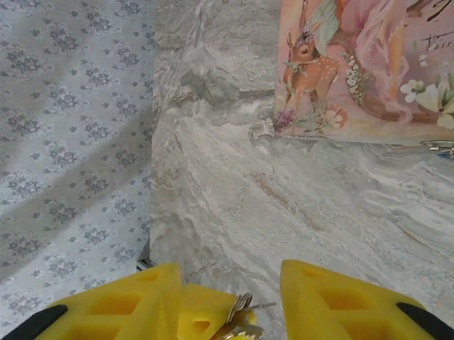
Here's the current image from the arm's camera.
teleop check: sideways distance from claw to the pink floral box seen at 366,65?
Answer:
Right by 9.2 cm
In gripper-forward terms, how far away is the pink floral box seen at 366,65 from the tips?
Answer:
12.6 cm
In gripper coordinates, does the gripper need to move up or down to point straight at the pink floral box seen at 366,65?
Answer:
Up
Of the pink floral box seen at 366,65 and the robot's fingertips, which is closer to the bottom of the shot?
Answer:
The robot's fingertips
